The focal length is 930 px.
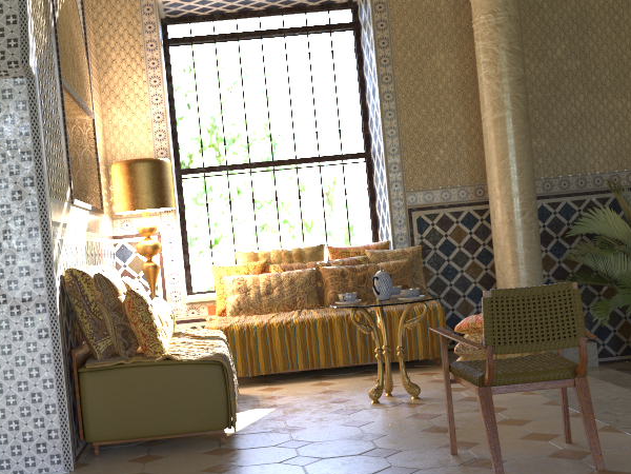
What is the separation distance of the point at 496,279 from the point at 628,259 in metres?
1.57

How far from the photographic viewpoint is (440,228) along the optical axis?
1257 cm

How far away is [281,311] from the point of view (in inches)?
456

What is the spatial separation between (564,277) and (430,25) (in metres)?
3.79

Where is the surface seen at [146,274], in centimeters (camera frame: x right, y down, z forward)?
(-207, 46, 1129)

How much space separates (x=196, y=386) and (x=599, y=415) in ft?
10.8

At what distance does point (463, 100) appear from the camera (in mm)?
12638

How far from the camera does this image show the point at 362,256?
12.1 meters

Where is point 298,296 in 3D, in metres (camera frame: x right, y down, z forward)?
(-0.22, 0.74, 11.54)

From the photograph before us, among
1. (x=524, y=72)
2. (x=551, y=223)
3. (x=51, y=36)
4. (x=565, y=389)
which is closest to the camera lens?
(x=565, y=389)

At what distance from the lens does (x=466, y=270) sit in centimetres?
1260

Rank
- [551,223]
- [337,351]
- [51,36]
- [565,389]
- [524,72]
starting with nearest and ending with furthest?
[565,389]
[51,36]
[337,351]
[524,72]
[551,223]

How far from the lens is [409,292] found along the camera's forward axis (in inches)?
350

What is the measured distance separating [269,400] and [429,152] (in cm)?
448

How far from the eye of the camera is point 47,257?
7.10 m

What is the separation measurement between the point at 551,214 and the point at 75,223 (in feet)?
22.2

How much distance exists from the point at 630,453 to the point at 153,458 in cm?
356

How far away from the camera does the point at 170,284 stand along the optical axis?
1216cm

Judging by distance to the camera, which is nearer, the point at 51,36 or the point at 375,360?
the point at 51,36

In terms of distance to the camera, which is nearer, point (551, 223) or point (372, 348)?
point (372, 348)

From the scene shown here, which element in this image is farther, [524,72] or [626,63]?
[626,63]

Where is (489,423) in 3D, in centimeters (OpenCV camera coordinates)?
(112, 121, 611)

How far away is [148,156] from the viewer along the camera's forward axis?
39.9 feet
